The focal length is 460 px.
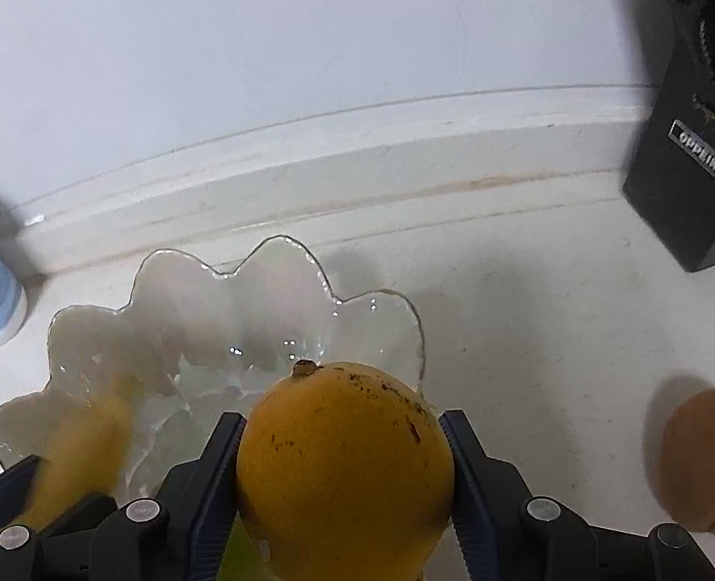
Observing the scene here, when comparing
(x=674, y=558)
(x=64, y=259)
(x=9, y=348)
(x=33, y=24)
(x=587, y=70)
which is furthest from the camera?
(x=64, y=259)

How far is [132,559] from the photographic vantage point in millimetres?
59

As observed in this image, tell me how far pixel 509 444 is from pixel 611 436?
0.051m

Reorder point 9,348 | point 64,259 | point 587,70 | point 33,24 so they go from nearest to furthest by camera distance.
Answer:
point 33,24
point 587,70
point 9,348
point 64,259

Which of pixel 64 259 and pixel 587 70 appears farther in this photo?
pixel 64 259

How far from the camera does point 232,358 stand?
21.2cm

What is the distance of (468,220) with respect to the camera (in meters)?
0.277

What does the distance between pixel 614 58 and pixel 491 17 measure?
3.71 inches

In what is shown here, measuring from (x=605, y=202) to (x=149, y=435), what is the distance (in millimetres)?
306

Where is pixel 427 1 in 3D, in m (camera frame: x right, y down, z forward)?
(0.039, -0.156, 0.211)

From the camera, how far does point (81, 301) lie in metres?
0.284

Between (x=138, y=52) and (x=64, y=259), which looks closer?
(x=138, y=52)

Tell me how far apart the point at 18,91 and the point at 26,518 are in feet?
0.799

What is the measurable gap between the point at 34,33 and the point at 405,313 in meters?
0.253

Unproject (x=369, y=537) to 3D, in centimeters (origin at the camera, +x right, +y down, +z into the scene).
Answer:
(0.3, 4.7, 7.8)

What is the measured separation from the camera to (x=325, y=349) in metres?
0.190

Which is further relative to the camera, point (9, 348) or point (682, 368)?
point (9, 348)

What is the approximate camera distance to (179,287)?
20.3cm

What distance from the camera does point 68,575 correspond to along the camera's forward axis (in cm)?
5.6

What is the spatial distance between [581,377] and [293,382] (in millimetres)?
165

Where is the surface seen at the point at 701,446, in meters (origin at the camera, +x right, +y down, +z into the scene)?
(0.134, 0.059, 0.133)

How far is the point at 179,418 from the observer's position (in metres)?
0.205

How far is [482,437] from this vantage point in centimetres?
19.2
